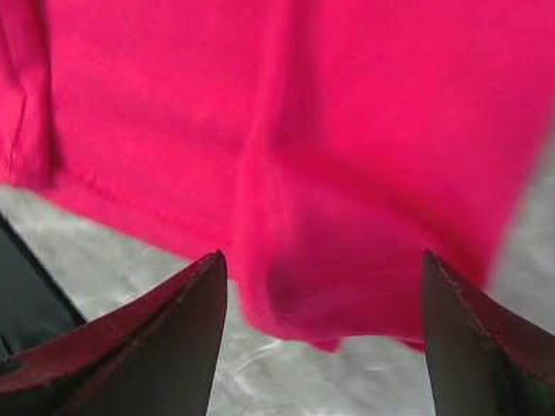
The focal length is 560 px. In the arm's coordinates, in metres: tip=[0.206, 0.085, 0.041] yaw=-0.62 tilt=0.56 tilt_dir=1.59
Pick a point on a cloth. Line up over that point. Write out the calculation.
Cloth: at (298, 66)
Where the gripper would land: (345, 235)
Error right in the image ≈ -0.016 m
Error up in the image ≈ 0.047 m
Image right, in the arm's axes = (cos(yaw), sin(yaw)) = (cos(-0.62), sin(-0.62)) = (0.814, -0.581)
Image up, in the arm's axes = (-sin(yaw), cos(yaw)) = (0.581, 0.814)
Move = error right × image right + error up × image up = -0.016 × (0.814, -0.581) + 0.047 × (0.581, 0.814) = (0.014, 0.048) m
New position = tip + move = (0.206, 0.085) + (0.014, 0.048) = (0.220, 0.133) m
Length of the move = √(0.014² + 0.048²) = 0.050 m
Lined up before moving (within 0.02 m)? 0.050 ≥ 0.02, so no
